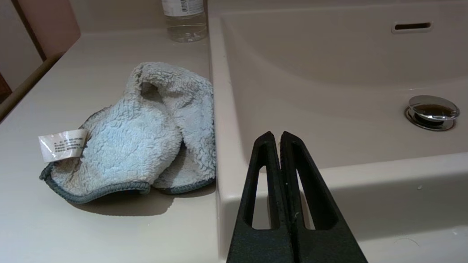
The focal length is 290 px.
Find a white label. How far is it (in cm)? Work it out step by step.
Pixel: (61, 144)
Opposite edges: (41, 149), (85, 141)
Size in pixels = sqrt((85 - 41)^2 + (149 - 141)^2) = 45 px
Real size ≈ 3.1 cm
Depth = focal length * real size / size in pixels = 290 * 3.1 / 45 = 20.0 cm
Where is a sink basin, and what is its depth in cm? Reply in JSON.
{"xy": [319, 73], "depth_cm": 44.3}
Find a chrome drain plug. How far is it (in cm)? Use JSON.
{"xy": [432, 113], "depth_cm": 38.7}
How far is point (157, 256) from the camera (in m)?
0.190
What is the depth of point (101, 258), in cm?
19.1
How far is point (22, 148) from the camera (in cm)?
27.6
